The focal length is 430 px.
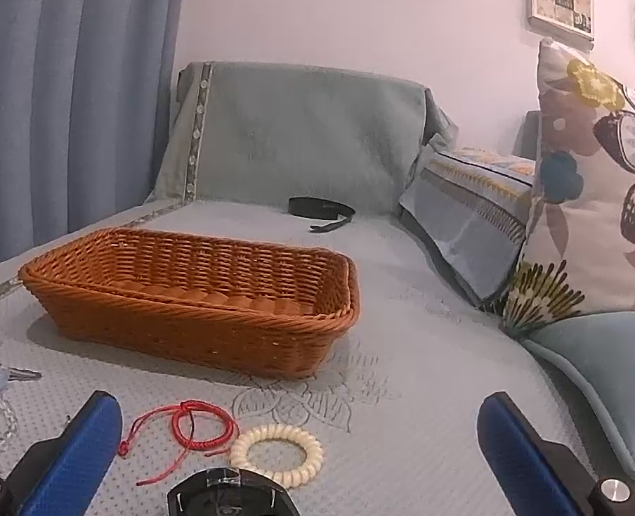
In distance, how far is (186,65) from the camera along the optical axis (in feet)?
4.47

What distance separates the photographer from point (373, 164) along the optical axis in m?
1.26

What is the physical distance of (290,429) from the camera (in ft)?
0.85

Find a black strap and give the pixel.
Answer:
[319,210]

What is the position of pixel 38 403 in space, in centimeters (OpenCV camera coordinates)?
(-19.7, 10.1, 24.7)

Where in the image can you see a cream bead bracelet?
(279, 454)

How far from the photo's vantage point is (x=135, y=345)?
330 mm

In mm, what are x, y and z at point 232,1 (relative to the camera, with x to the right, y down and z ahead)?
(-288, -905, 1310)

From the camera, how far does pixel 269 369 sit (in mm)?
323

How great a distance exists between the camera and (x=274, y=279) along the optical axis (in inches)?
18.18

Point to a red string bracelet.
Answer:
[197,428]

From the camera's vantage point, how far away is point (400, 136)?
126.0 cm

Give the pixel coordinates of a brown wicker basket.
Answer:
(193, 301)

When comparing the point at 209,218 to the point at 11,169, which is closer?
the point at 11,169

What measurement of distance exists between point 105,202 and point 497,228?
90.1cm

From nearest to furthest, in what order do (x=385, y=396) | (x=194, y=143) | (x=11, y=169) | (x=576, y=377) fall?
(x=385, y=396)
(x=576, y=377)
(x=11, y=169)
(x=194, y=143)

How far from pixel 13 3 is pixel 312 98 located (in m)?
0.90

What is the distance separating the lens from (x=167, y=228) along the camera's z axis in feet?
2.68

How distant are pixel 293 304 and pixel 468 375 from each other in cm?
19.2

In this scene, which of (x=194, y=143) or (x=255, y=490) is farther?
(x=194, y=143)

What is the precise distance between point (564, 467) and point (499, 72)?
1590mm
